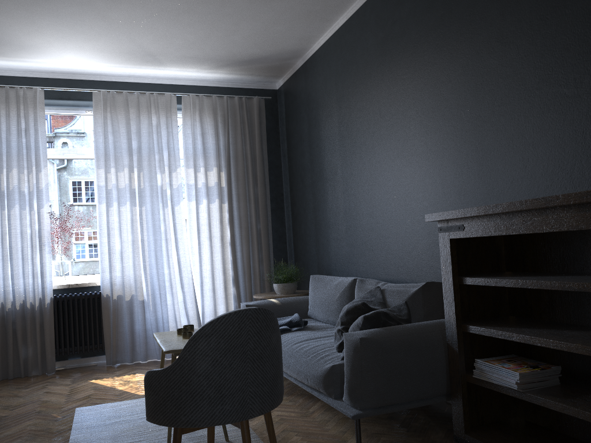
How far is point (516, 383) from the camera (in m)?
2.336
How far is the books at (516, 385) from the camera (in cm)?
234.2
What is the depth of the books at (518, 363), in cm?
233.6
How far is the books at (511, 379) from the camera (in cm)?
234.4
